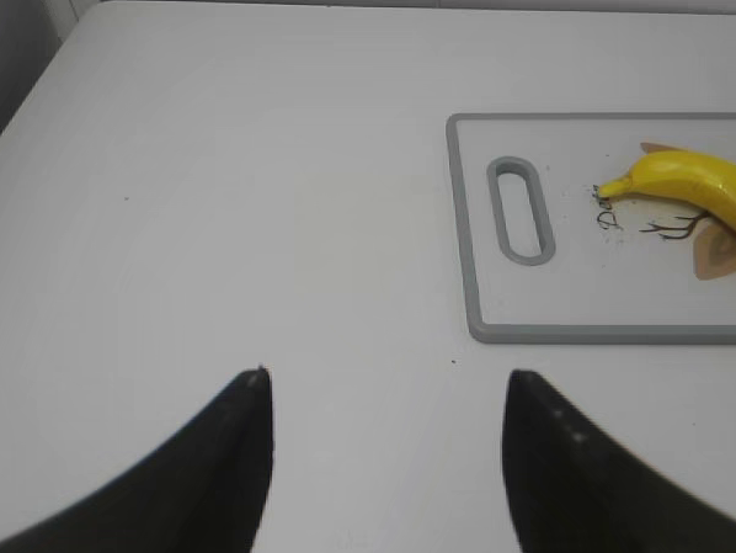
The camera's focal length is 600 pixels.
Which is the more distant of point <432, 152> and point <353, 476>? Point <432, 152>.
I'd like the distance from the camera to point <412, 189>. 0.479 m.
Point <675, 249> is how far from point <432, 152>? 0.200 m.
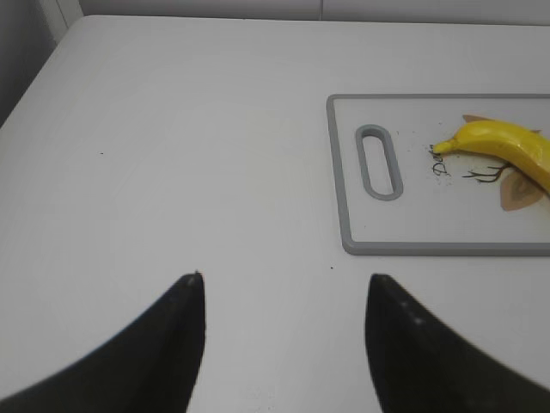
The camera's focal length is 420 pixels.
Which is the more distant of point <160, 168> and point <40, 40>? Point <40, 40>.
I'd like the distance from the camera to point <462, 208>. 0.418 m.
Point <227, 196> is how far from point <78, 158>? 0.178 m.
